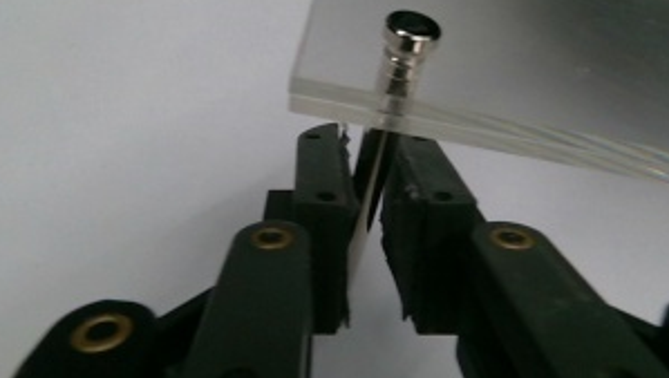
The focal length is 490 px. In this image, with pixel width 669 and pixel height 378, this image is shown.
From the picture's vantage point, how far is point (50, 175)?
125mm

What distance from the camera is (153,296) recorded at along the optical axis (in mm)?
113

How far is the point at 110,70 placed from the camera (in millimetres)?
146

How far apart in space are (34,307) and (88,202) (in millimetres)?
28

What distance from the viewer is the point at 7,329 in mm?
104

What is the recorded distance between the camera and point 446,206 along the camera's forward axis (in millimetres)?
78

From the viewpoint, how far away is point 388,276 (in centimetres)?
12.3

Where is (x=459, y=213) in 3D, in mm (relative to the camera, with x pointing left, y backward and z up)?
(-20, -78, -4)

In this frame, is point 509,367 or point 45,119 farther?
point 45,119

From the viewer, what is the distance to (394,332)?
0.383 ft

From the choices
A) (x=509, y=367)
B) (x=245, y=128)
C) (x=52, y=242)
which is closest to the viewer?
(x=509, y=367)

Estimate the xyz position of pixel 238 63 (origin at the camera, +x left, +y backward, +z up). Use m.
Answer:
(0.031, -0.156, 0.041)

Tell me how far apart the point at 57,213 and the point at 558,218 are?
0.135 m

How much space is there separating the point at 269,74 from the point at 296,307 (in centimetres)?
10.9

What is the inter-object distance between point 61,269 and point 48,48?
0.248ft

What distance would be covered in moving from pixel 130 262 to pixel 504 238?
0.281 ft

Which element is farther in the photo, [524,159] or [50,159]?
[524,159]

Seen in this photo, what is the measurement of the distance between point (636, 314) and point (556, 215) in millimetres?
32

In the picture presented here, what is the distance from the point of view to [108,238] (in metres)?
0.118

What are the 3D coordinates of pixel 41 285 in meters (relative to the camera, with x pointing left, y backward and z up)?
(0.066, -0.110, -0.022)

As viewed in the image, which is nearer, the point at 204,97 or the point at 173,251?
the point at 173,251

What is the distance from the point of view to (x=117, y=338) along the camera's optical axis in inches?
2.28

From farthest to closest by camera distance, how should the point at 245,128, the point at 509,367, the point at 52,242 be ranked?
the point at 245,128
the point at 52,242
the point at 509,367
